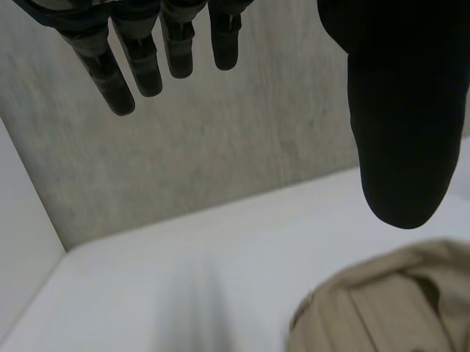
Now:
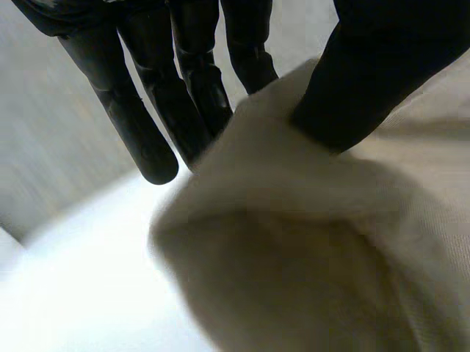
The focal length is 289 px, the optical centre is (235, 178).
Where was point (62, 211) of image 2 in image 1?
[104, 234]
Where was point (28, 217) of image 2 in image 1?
[77, 232]
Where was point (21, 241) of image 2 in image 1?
[65, 250]
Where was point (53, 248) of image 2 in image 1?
[95, 266]
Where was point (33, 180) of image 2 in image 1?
[93, 205]
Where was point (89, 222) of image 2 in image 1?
[128, 253]
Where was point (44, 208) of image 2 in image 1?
[92, 228]
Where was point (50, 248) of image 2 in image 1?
[93, 265]
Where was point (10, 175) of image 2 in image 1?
[78, 197]
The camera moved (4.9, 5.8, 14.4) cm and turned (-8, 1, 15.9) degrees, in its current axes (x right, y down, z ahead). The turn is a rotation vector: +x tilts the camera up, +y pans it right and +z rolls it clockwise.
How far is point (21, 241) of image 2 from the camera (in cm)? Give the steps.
Same point in image 1: (65, 250)
Lens distortion: small
Without the rotation = (65, 250) rotated by (8, -1, -15.9) degrees = (85, 252)
Shift in x = 85 - 21 = 64 px
Pixels from centre = 85 - 235 = -150 px
Depth = (focal length * move right - pixels from centre * move ahead) / shift = (289 * 4.9 - (-150) * 14.4) / 64 = (1416.1 - (-2160)) / 64 = 3576.1 / 64 = 55.9 cm
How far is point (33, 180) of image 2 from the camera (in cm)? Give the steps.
Same point in image 1: (93, 205)
Lens distortion: small
Without the rotation = (93, 205) rotated by (8, -1, -15.9) degrees = (96, 204)
Shift in x = 96 - 33 = 63 px
Pixels from centre = 96 - 235 = -139 px
Depth = (focal length * move right - pixels from centre * move ahead) / shift = (289 * 4.9 - (-139) * 14.4) / 63 = (1416.1 - (-2001.6)) / 63 = 3417.7 / 63 = 54.2 cm
